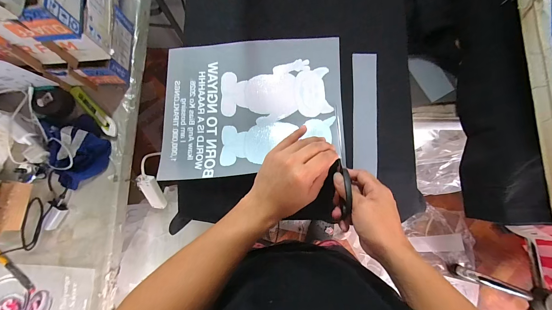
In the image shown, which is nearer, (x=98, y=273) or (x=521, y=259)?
(x=98, y=273)

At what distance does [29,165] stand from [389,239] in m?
0.712

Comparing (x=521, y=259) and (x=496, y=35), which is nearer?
(x=496, y=35)

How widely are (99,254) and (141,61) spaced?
0.463 metres

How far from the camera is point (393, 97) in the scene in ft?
1.391

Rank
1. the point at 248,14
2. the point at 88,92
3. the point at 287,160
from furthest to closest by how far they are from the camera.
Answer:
the point at 88,92 > the point at 248,14 > the point at 287,160

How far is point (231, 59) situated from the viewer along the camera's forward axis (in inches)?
17.33

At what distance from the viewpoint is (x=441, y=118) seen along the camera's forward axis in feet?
1.686

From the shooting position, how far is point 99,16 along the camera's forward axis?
1.546ft

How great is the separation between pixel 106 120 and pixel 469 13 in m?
0.812

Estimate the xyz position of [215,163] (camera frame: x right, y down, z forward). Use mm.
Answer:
(-99, 13, 407)

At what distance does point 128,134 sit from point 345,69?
50.4cm

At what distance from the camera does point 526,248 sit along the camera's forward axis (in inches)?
46.99

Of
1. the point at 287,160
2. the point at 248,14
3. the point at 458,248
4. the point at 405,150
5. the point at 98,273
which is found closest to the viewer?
the point at 287,160

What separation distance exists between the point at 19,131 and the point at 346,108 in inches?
25.83

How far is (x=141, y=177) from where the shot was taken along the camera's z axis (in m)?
0.630

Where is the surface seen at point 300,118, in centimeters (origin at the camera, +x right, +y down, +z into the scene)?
(4.2, -6.3, 42.3)

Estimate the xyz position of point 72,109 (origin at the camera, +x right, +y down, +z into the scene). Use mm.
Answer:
(-486, -108, 590)

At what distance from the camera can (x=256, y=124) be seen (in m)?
0.426

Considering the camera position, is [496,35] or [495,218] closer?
[495,218]

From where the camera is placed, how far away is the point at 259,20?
1.541 ft

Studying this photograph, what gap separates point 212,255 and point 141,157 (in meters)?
0.458

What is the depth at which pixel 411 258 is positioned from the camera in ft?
0.930
